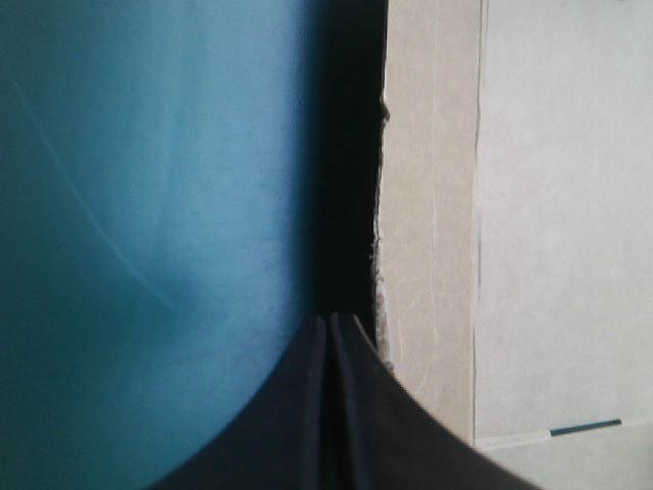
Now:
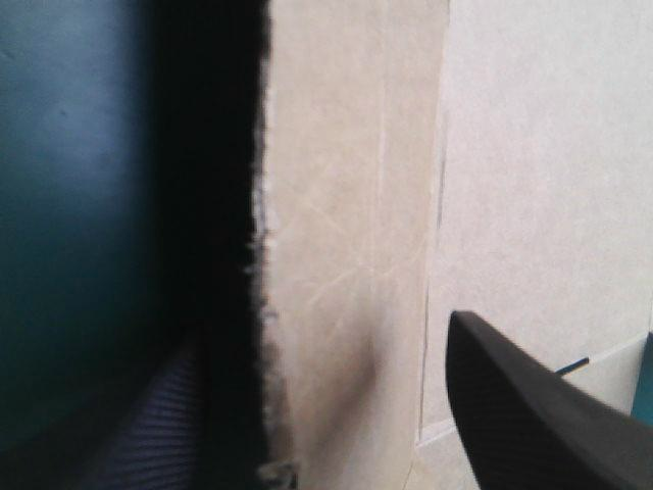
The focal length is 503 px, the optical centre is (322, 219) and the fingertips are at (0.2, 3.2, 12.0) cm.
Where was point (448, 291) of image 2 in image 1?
[490, 334]
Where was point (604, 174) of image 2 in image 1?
[611, 267]
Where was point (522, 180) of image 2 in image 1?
[541, 264]
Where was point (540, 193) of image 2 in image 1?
[556, 275]
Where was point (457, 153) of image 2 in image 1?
[488, 239]
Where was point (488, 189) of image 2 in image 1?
[514, 267]
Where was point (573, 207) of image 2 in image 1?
[587, 289]
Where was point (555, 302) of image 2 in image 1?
[581, 362]
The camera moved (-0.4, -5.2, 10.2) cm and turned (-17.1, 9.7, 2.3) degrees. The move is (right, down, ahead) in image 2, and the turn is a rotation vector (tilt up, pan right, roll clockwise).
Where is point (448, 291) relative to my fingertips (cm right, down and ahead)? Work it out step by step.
Match in image 1: (490, 334)
Lens distortion: small
Corrected for the turn = (490, 334) rotated by (17.1, -9.7, -2.3) degrees = (398, 175)
Parallax in y = 175 - 291 = -116 px
Pixels from centre = 175 - 219 = -44 px
Depth = (focal length * move down - pixels from centre * move ahead) / parallax = (503 * (-5.2) - (-44) * 10.2) / (-116) = (-2615.6 - (-448.8)) / (-116) = -2166.8 / (-116) = 18.7 cm
Right of the camera = (x - centre x) * depth / focal length = (448 - 322) * 18.7 / 503 = 4.7 cm
Down from the camera = (y - centre y) * depth / focal length = (291 - 219) * 18.7 / 503 = 2.7 cm
From the fingertips = (right, down, depth) - fingertips = (4.7, 2.7, 18.7) - (0.2, 3.2, 12.0) = (4.5, -0.5, 6.7) cm
Between the fingers? no
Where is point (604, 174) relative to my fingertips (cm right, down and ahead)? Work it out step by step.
Match in image 1: (611, 267)
Lens distortion: small
Corrected for the turn = (611, 267) rotated by (17.1, -9.7, -2.3) degrees = (509, 108)
Parallax in x = 509 - 604 = -95 px
Pixels from centre = 509 - 322 = 187 px
Depth = (focal length * move right - pixels from centre * move ahead) / parallax = (503 * (-0.4) - 187 * 10.2) / (-95) = (-201.2 - 1907.4) / (-95) = -2108.6 / (-95) = 22.2 cm
Right of the camera = (x - centre x) * depth / focal length = (604 - 322) * 22.2 / 503 = 12.4 cm
Down from the camera = (y - centre y) * depth / focal length = (174 - 219) * 22.2 / 503 = -2.0 cm
From the fingertips = (right, down, depth) - fingertips = (12.4, -2.0, 22.2) - (0.2, 3.2, 12.0) = (12.2, -5.2, 10.2) cm
Between the fingers? no
